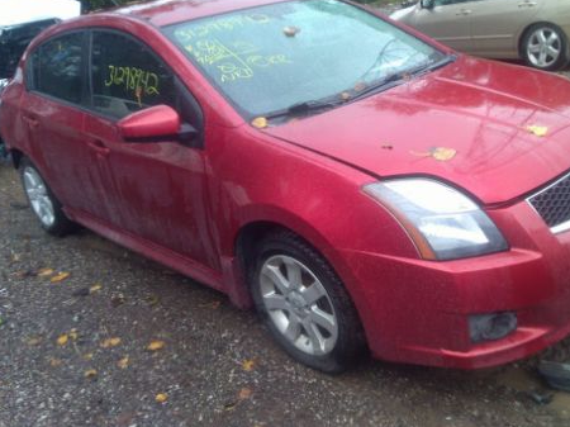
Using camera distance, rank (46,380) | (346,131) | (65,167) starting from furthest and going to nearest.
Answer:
1. (65,167)
2. (46,380)
3. (346,131)

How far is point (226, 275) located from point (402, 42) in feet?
5.78

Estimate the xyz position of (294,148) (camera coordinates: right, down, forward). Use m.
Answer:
(0.04, -0.27, 2.84)

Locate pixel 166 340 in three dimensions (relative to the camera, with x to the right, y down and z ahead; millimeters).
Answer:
(-624, 667, 3631)

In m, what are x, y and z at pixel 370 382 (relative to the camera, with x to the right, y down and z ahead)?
(0.38, 0.75, 3.04)

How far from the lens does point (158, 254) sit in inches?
152

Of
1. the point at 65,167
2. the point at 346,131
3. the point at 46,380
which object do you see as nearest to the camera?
the point at 346,131

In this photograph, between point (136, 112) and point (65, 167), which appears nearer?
point (136, 112)

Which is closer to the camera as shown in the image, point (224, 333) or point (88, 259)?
point (224, 333)

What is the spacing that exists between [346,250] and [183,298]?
1.69 m

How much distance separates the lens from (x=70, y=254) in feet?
16.2

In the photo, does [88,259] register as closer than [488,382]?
No

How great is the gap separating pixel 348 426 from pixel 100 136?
2106 millimetres

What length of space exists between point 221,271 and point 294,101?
3.01ft

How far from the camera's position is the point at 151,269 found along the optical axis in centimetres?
448

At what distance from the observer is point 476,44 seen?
8979 mm

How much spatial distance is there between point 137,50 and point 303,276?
156cm

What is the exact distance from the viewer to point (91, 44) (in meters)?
3.99

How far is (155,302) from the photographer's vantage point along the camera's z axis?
404 cm

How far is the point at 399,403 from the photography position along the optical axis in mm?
2882

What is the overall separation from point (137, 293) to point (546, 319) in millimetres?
2505

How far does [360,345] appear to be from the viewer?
289cm

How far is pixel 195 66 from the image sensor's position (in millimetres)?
3297
